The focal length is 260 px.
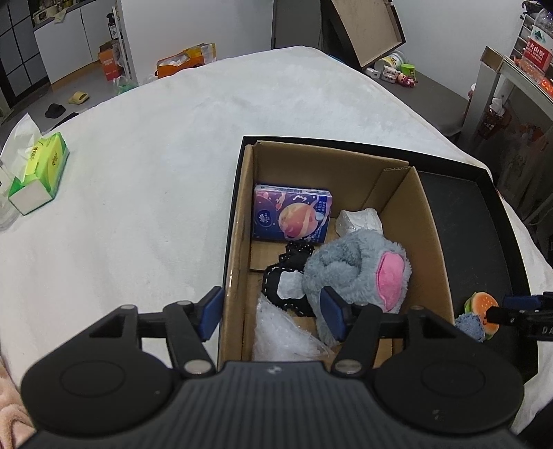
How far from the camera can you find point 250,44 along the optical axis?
134.7 centimetres

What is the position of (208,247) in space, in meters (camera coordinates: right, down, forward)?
(-0.069, 0.019, 0.273)

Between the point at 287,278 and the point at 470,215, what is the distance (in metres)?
0.317

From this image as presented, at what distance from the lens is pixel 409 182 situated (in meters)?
0.217

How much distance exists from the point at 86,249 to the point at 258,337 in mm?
247

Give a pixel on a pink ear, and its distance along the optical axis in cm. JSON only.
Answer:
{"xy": [391, 279], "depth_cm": 17.3}

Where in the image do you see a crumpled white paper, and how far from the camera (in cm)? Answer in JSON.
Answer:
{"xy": [359, 221], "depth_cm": 25.2}

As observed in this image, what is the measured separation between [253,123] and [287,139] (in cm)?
11.5

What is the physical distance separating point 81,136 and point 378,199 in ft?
1.813

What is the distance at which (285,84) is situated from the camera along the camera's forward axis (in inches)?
19.02

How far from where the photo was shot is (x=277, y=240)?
0.263 meters

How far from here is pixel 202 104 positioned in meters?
0.434

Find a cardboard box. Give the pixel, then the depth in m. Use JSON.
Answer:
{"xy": [429, 221], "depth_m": 0.186}

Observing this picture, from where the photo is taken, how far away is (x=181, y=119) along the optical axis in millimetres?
409

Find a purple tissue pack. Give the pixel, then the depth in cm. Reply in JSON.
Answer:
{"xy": [290, 214], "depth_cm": 24.0}

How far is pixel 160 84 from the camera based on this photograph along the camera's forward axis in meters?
0.488

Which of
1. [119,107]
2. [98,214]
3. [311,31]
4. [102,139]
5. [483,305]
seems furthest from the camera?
[311,31]

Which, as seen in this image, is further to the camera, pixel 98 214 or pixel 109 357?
pixel 98 214

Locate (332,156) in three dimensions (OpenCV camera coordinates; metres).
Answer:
(0.053, -0.065, 0.217)

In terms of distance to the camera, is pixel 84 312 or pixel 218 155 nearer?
pixel 84 312

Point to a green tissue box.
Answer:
[38, 172]

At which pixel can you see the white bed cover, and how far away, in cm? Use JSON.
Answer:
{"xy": [156, 155], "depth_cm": 35.7}

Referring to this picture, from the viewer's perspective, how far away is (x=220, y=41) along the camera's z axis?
122.5 cm
